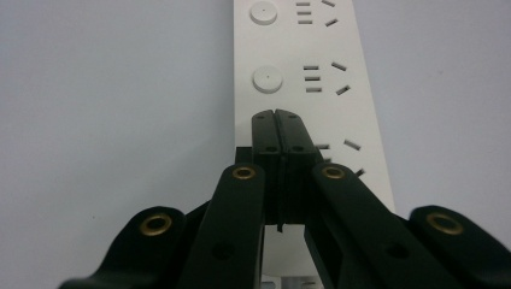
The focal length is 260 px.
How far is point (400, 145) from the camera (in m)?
0.152
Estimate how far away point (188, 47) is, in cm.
17.5
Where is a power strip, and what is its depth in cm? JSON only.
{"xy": [307, 89], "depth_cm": 13.1}
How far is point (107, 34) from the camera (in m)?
0.180
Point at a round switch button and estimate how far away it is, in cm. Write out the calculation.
Location: (268, 78)
Edges: (252, 79), (282, 79)
Apparent size = 282 - 252 = 30 px
Actual size ~ 1.5 cm
Depth = focal length * actual size / apparent size = 260 * 1.5 / 30 = 13.0 cm
